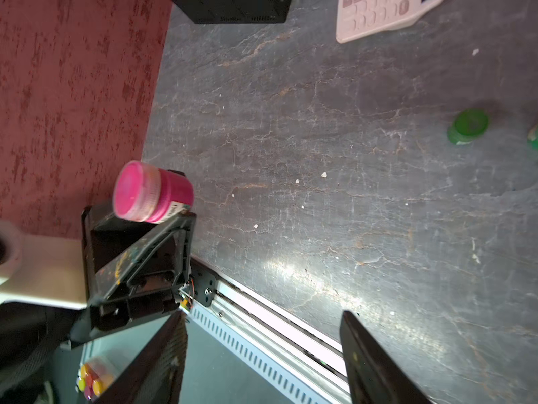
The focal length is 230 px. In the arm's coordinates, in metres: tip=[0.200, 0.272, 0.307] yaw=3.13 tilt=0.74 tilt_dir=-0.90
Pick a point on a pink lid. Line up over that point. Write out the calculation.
Pink lid: pixel (137, 188)
Spot straight below the gripper: (360, 248)
Offset right in the picture ≈ -0.074 m
Offset up in the picture ≈ 0.056 m
Picture right, in the arm's axes = (cos(yaw), sin(yaw)) = (cos(3.13), sin(3.13)) = (-1.000, 0.012)
Picture up, in the arm's axes = (-sin(yaw), cos(yaw)) = (-0.012, -1.000)
Move = offset right × picture right + offset up × picture up = -0.074 × (-1.000, 0.012) + 0.056 × (-0.012, -1.000) = (0.073, -0.057) m
Target = tip + move = (0.200, 0.272) + (0.073, -0.057) = (0.273, 0.215) m
Length of the move = √(0.073² + (-0.057)²) = 0.093 m
Lined up to begin with (within 0.02 m)? 0.093 ≥ 0.02, so no
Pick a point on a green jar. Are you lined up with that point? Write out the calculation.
Green jar: pixel (468, 127)
Spot straight below the gripper: (360, 248)
Offset right in the picture ≈ 0.126 m
Offset up in the picture ≈ 0.143 m
Picture right, in the arm's axes = (cos(yaw), sin(yaw)) = (cos(3.13), sin(3.13)) = (-1.000, 0.012)
Picture up, in the arm's axes = (-sin(yaw), cos(yaw)) = (-0.012, -1.000)
Move = offset right × picture right + offset up × picture up = 0.126 × (-1.000, 0.012) + 0.143 × (-0.012, -1.000) = (-0.128, -0.141) m
Target = tip + move = (0.200, 0.272) + (-0.128, -0.141) = (0.072, 0.131) m
Length of the move = √((-0.128)² + (-0.141)²) = 0.190 m
Lined up (within 0.02 m)? 0.190 ≥ 0.02, so no
